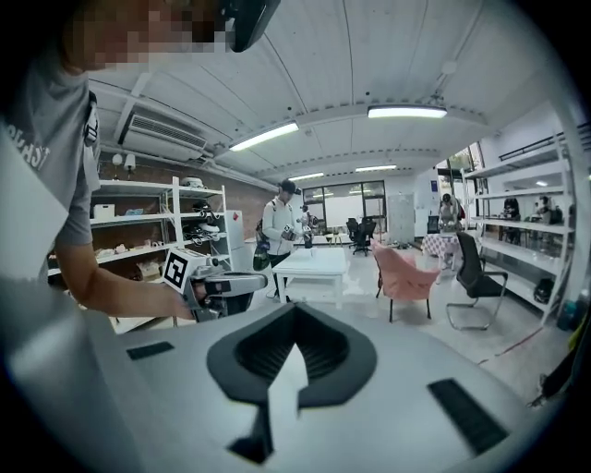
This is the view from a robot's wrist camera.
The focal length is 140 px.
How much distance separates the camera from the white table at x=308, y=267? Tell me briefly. 1.07 m, roughly.
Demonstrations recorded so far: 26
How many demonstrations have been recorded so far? So far, 26 demonstrations have been recorded.
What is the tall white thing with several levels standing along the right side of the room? A shelving unit
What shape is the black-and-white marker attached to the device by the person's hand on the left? Square
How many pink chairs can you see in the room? Just one
